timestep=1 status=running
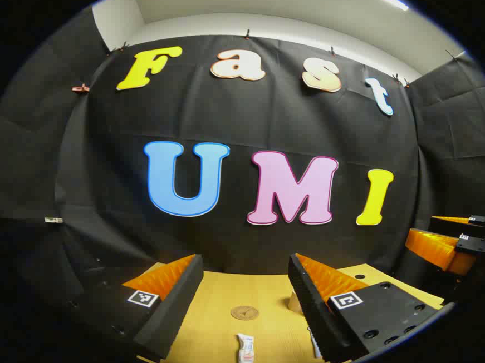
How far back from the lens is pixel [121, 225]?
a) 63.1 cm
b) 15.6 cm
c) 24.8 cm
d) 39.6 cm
a
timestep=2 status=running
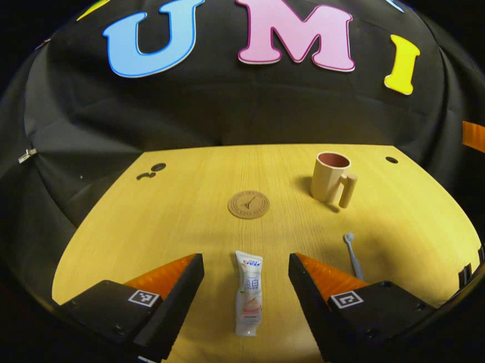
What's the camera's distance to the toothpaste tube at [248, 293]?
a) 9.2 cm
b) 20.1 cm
b
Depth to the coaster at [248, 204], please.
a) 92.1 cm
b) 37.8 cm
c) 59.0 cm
b
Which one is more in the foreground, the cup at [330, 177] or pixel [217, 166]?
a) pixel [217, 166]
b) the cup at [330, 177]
b
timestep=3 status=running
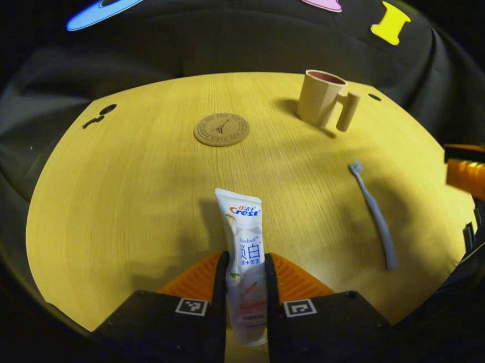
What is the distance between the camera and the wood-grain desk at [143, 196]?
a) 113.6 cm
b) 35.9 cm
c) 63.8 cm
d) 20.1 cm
d
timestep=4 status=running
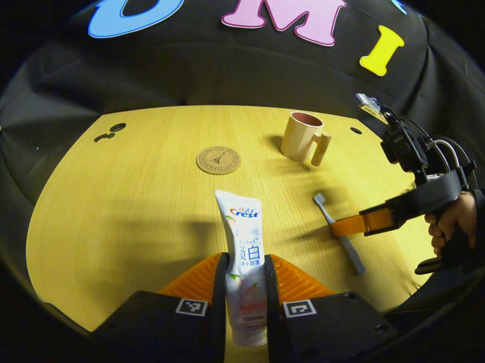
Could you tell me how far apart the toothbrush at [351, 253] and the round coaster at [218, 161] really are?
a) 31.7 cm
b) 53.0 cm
a
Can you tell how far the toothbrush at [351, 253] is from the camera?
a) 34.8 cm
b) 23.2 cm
b
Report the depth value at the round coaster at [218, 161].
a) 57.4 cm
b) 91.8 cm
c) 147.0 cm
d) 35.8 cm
d
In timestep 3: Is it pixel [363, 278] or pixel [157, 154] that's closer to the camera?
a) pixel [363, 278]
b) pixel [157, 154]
a
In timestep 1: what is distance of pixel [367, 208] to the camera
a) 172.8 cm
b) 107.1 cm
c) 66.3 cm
c
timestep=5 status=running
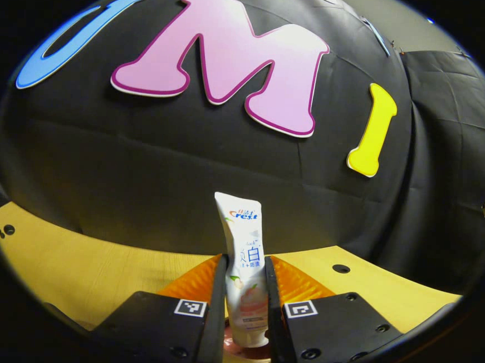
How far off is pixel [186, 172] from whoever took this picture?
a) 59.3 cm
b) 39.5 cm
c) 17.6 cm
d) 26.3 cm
d
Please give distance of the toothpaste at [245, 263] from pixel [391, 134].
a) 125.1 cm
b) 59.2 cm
b
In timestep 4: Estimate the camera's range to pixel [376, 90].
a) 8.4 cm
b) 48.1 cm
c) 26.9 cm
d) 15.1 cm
b
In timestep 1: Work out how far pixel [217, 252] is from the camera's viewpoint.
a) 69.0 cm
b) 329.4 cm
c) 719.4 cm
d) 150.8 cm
a
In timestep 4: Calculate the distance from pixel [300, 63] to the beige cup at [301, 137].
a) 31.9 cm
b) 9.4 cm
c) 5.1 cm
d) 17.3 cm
a
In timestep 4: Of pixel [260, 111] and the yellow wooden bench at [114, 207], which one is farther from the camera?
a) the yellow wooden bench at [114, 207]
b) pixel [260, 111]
b
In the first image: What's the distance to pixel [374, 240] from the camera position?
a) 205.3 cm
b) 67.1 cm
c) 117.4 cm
b
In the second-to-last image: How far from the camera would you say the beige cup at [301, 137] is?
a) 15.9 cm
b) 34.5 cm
b
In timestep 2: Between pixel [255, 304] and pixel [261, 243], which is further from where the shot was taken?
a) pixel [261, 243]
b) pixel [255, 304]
a
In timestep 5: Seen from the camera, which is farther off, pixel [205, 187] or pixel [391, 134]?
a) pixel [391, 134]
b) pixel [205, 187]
a
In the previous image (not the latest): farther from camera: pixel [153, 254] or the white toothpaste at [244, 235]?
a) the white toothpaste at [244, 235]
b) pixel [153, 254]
b
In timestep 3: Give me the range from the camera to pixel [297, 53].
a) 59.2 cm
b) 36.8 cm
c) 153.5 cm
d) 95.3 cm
b
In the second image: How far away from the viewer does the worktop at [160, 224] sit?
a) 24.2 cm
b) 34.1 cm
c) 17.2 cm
b
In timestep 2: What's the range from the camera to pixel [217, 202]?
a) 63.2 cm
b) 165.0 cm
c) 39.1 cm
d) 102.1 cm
c
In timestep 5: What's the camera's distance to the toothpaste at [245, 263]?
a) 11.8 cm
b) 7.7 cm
a
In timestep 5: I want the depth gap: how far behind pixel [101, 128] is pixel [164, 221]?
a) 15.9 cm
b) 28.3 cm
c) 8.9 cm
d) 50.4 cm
c
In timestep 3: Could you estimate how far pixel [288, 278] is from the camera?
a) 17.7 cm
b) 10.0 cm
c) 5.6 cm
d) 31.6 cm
b
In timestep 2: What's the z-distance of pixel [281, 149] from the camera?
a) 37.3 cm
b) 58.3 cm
b
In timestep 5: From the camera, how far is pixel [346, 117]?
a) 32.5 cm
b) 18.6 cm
a
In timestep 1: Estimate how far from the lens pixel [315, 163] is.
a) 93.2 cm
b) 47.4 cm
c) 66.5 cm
c
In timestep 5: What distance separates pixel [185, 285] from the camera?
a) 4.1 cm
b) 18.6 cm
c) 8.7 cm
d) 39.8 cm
c
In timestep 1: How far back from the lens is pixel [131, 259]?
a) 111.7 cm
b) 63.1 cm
b
